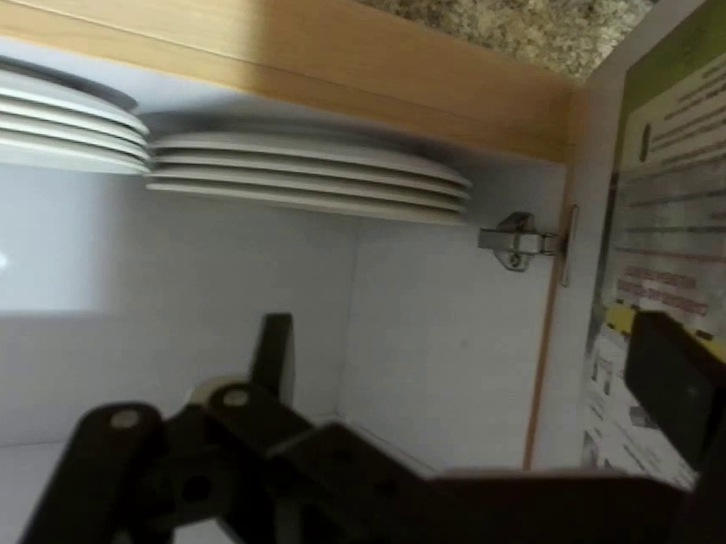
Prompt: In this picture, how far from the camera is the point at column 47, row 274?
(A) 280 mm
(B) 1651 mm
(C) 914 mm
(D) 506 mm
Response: (D)

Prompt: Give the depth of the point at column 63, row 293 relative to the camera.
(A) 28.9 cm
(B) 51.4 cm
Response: (B)

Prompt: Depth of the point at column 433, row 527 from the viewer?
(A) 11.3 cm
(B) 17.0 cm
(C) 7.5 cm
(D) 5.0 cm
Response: (C)

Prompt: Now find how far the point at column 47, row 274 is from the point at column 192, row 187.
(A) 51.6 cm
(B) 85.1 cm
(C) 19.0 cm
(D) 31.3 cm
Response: (C)

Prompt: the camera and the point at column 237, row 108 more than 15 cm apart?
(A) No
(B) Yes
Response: (B)

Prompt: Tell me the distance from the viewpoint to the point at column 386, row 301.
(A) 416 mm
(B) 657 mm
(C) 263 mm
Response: (B)

